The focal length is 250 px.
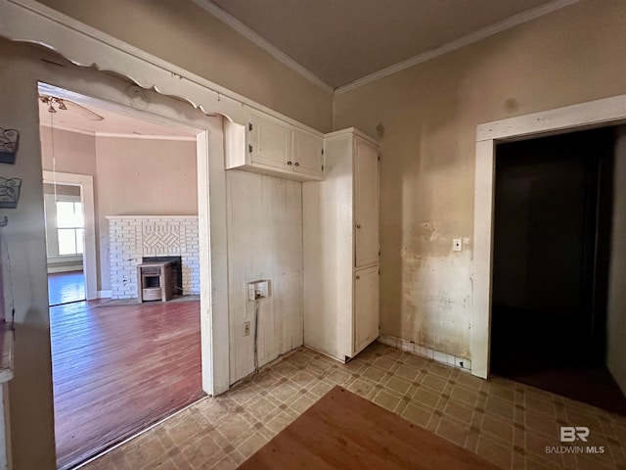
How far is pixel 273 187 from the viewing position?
2.42 meters

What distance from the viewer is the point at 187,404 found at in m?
1.92

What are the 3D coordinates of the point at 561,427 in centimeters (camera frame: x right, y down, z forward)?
(167, 129, 168)

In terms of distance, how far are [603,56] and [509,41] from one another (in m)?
0.62

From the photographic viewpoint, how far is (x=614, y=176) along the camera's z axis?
2.42 m

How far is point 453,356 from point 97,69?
3.36m

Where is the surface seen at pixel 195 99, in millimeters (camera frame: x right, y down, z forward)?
(-764, -878, 1624)

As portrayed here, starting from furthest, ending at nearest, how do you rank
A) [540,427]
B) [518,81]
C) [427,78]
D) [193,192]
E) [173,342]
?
1. [193,192]
2. [173,342]
3. [427,78]
4. [518,81]
5. [540,427]

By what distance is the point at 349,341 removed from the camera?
2.42 metres

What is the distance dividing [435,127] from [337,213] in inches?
50.1

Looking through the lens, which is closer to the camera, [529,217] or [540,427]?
[540,427]

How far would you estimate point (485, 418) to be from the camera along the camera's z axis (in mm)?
1778

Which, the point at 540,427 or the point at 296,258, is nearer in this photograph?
the point at 540,427

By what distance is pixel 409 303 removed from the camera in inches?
105

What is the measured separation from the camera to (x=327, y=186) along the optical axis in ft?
8.26

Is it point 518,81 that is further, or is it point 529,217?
point 529,217

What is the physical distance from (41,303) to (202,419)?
4.08ft

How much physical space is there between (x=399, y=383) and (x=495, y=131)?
7.55 feet

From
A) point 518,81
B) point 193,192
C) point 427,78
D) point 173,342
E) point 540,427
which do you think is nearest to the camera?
point 540,427

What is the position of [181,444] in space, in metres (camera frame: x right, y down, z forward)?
(-0.83, 1.32, 1.58)

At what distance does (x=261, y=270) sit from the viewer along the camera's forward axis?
7.75 ft

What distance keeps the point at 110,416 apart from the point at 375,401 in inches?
77.3

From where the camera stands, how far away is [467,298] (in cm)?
232
